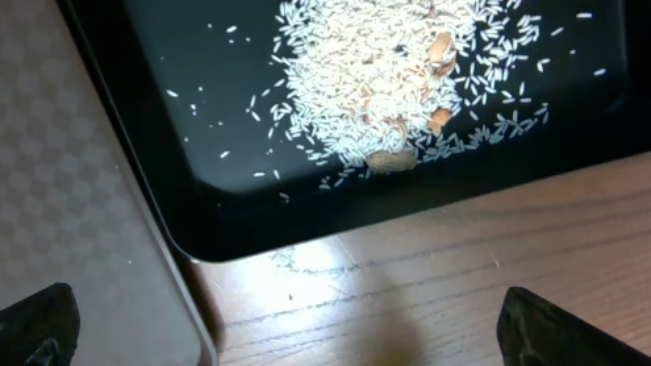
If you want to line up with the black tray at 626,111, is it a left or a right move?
right
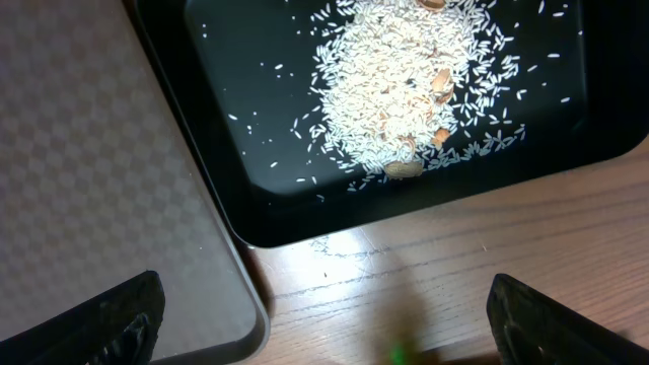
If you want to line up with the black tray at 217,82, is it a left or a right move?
left
